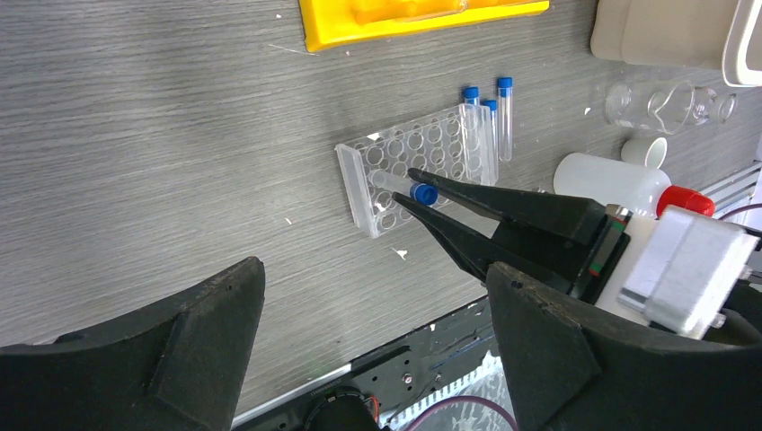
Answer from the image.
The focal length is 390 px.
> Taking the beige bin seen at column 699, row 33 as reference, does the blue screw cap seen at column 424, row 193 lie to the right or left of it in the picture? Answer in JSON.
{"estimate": "left"}
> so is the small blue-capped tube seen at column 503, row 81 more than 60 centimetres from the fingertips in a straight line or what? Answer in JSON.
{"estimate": false}
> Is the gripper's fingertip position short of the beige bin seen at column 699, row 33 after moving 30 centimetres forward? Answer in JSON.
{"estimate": false}
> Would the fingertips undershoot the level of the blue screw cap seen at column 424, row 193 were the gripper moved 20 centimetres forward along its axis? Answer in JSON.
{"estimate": false}
